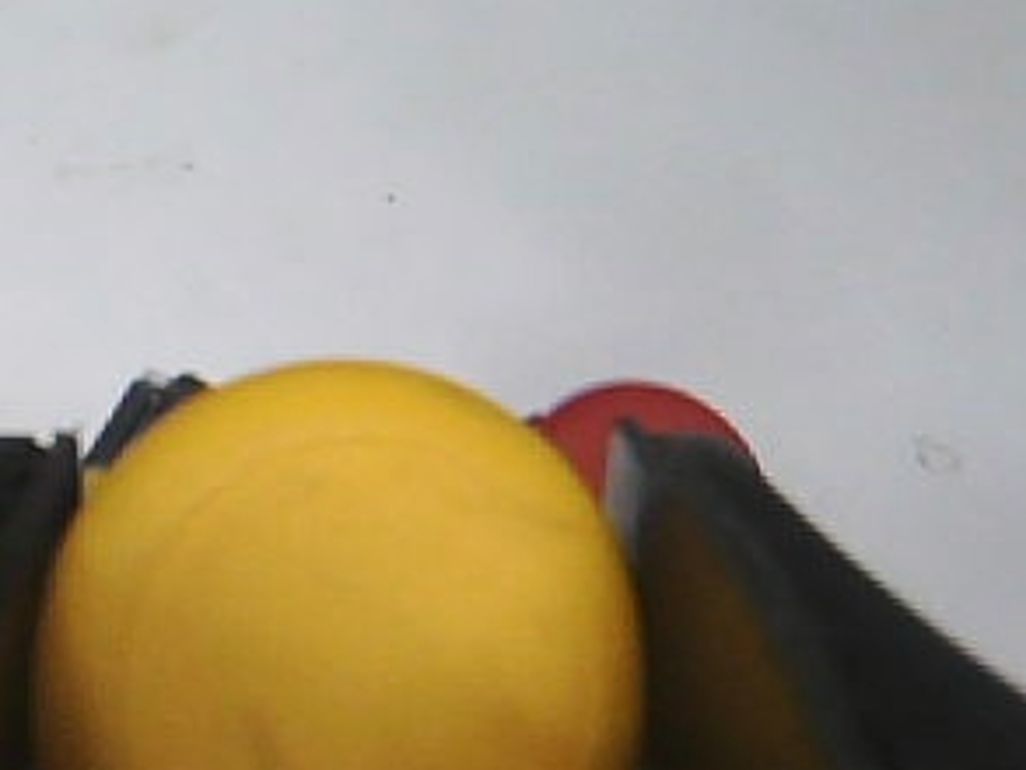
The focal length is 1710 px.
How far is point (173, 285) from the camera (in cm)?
30.9
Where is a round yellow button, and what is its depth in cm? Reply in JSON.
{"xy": [337, 708], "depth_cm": 10.1}
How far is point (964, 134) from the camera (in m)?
0.349
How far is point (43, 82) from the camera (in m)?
0.317
